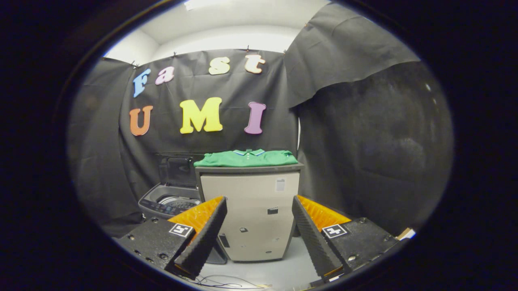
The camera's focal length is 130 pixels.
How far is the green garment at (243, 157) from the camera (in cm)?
51.3
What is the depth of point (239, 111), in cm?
101.4
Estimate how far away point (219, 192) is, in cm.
43.2
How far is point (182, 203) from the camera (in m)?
0.578
